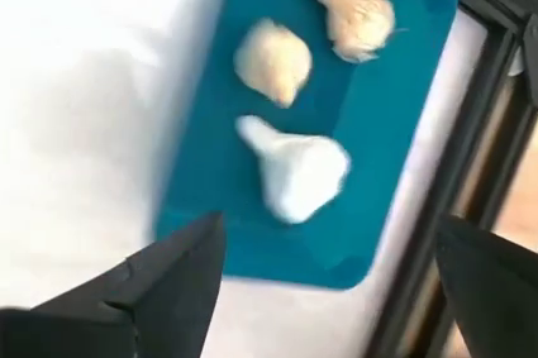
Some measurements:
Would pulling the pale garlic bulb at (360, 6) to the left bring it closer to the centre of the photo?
yes

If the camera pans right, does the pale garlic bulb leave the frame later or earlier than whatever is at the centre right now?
later

